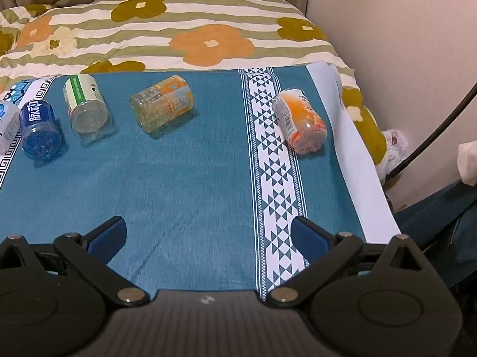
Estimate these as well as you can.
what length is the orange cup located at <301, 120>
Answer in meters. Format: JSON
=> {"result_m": 0.100}
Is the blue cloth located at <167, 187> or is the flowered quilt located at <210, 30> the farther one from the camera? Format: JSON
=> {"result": "flowered quilt"}
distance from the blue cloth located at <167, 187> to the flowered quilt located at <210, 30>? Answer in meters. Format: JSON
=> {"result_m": 0.774}
